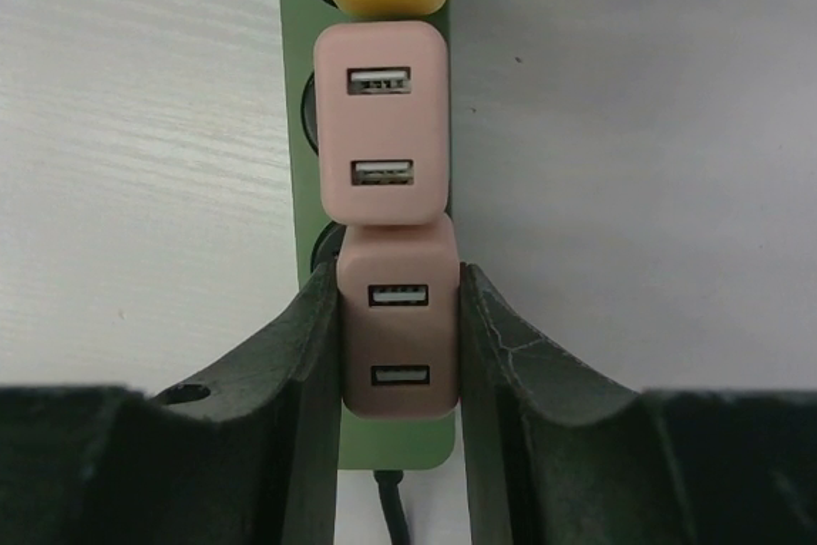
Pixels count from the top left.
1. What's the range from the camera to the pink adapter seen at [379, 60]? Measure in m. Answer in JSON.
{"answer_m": 0.117}
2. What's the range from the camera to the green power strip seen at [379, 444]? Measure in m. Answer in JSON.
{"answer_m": 0.181}
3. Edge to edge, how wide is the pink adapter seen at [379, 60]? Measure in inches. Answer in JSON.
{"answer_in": 1.0}
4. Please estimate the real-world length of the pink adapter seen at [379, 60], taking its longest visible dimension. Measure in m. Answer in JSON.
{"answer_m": 0.039}
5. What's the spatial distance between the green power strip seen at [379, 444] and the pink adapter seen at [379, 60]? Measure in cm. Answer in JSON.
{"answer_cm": 11.7}
